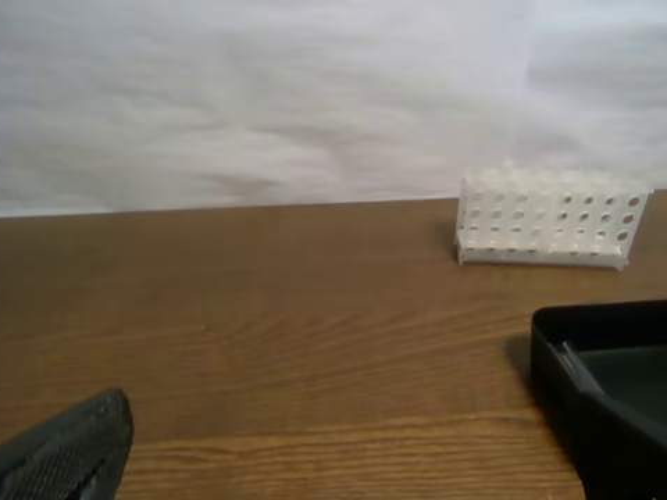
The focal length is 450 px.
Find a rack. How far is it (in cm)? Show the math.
Position in the image: (550, 220)
Edge pixels: (458, 214), (641, 221)
Apparent size = √((641 − 458)² + (221 − 214)²) = 183 px
Real size ≈ 18.9 cm
Distance from the camera = focal length × real size ÷ apparent size = 450 × 18.9 ÷ 183 = 46.5 cm
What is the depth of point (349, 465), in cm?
27.9
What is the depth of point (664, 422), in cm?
30.7
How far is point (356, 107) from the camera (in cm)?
57.9
